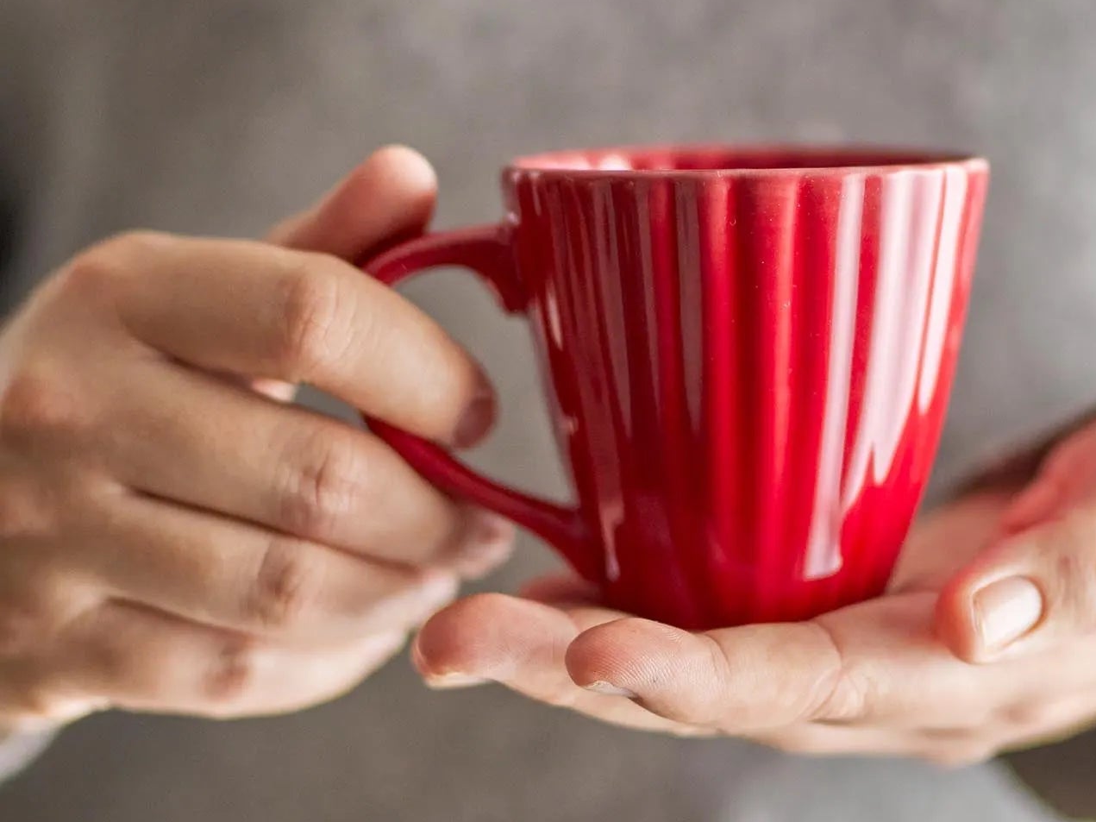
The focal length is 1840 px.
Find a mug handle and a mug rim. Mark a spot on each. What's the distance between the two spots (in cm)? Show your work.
Mug handle: pixel (433, 455), depth ≈ 33.2 cm
Mug rim: pixel (735, 162), depth ≈ 37.4 cm
Difference across the image ≈ 7.9 cm
Depth difference = 37.4 - 33.2 = 4.2 cm
Straight-line distance = √(difference across the image² + depth difference²) = √(7.9² + 4.2²) = 8.9 cm
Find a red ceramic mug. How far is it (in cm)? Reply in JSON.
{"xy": [724, 364], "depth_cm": 30.8}
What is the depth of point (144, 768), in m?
0.486
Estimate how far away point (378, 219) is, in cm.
33.4
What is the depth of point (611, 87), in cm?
47.7
